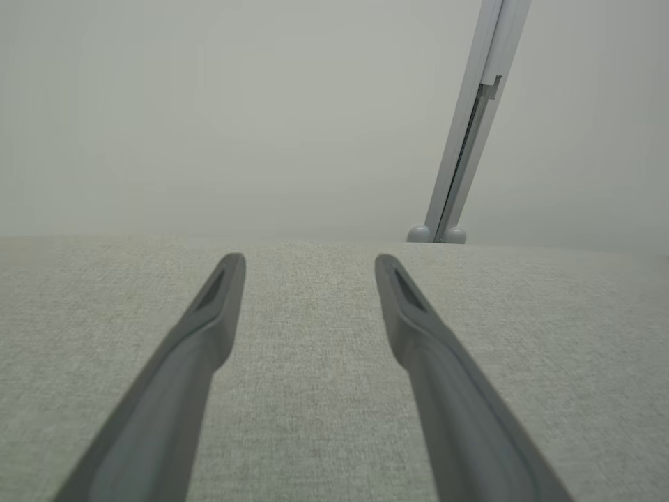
plain pale wall position in the image ... x=155, y=105
lens-to-pixel x=411, y=486 distance ... 14 cm.
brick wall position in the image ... Can't see any brick wall.
pixel x=484, y=113 vs pixel x=164, y=455 depth delta ... 50 cm.
